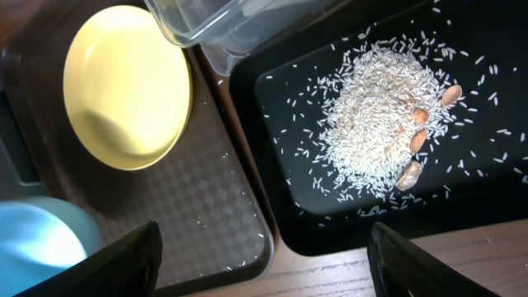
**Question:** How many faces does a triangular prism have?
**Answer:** Five faces

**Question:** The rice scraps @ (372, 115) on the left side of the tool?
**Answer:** Nope

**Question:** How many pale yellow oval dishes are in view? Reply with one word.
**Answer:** One

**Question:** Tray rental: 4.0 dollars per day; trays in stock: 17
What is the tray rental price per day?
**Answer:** 4.0 dollars per day

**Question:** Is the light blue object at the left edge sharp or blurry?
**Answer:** Blurry

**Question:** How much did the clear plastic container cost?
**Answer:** I can't tell what the container cost from the photo.

